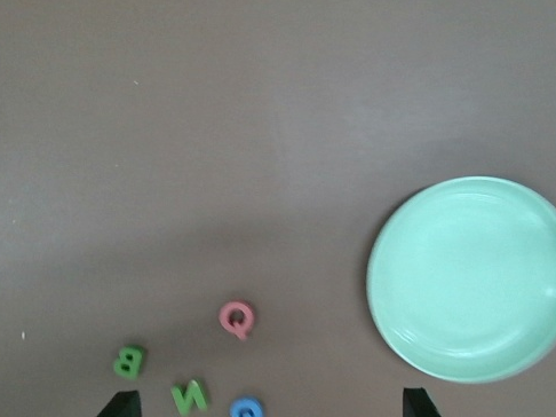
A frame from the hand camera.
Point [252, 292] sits 0.45 meters from the camera.
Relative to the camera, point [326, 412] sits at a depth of 0.45 meters.
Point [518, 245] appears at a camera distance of 0.43 meters.
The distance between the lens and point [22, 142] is 0.45 meters.
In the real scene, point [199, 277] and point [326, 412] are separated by 0.20 meters, point to point.
